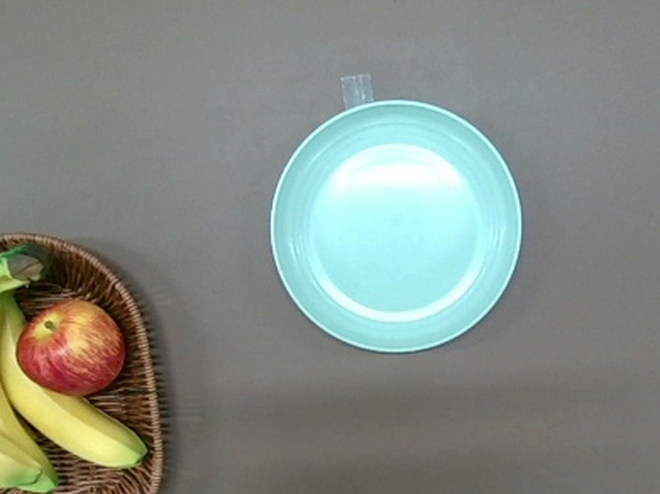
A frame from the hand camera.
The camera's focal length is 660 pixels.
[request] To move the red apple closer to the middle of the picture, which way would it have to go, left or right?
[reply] right
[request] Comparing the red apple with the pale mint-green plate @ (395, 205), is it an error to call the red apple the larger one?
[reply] yes
